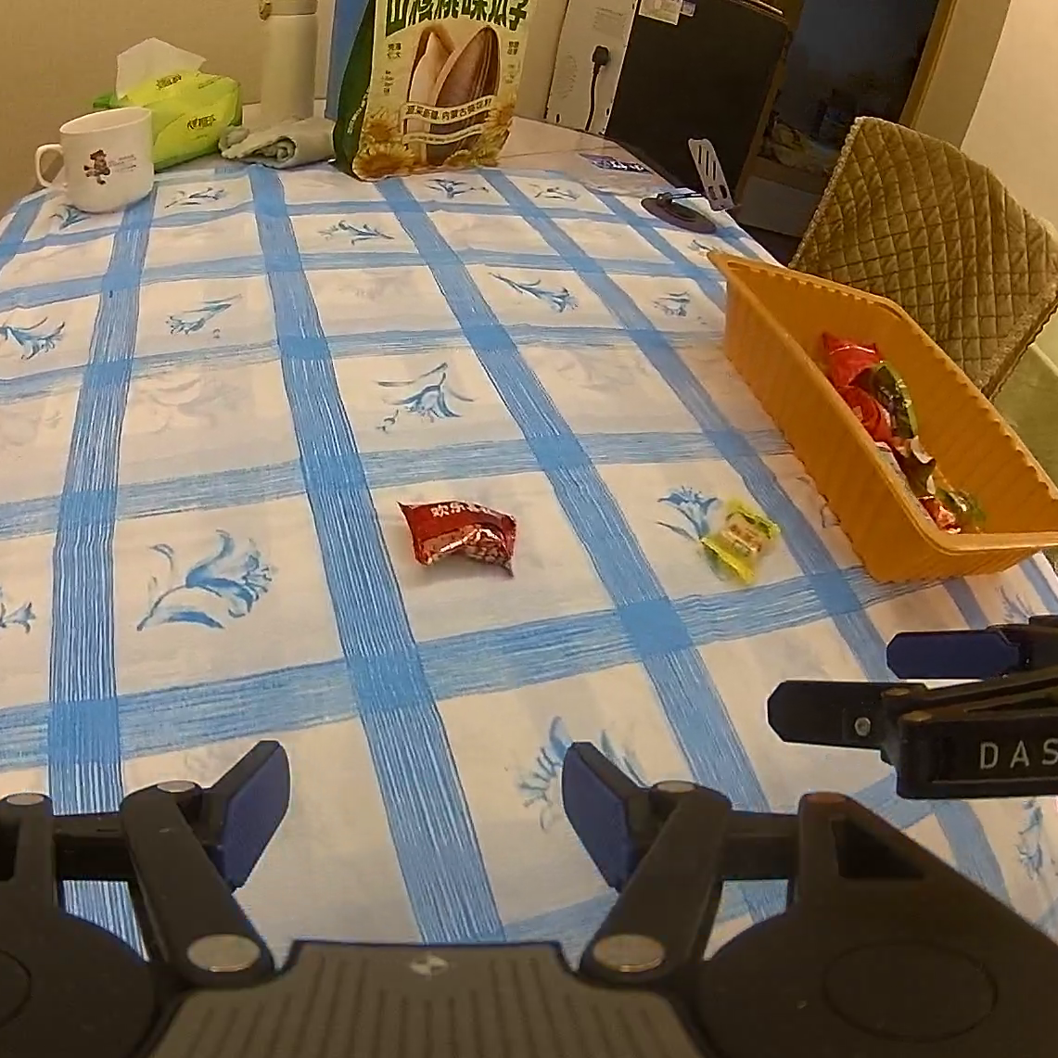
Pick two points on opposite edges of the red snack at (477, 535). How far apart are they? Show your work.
Real span: about 4.7 cm
Endpoints: (409, 530), (515, 539)
Span in pixels = sqrt((515 - 409)^2 + (539 - 530)^2) = 106 px
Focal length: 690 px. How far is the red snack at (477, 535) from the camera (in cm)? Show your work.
Distance = focal length * real span / span in pixels = 690 * 4.7 / 106 = 30.6 cm
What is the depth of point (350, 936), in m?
0.200
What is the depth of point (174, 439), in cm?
32.8
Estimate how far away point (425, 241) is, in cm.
49.9
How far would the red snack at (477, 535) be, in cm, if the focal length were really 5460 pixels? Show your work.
Distance = focal length * real span / span in pixels = 5460 * 4.7 / 106 = 242.1 cm
